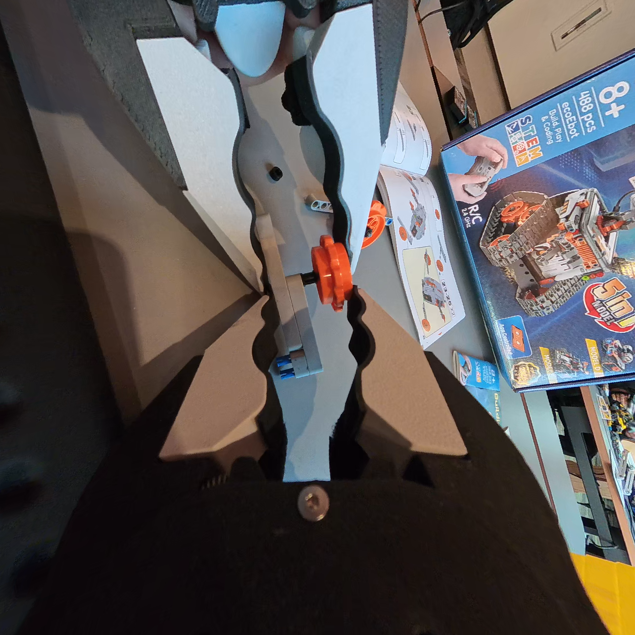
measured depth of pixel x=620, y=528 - 1.321 metres.
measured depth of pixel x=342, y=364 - 0.185 metres.
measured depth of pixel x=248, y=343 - 0.096 metres.
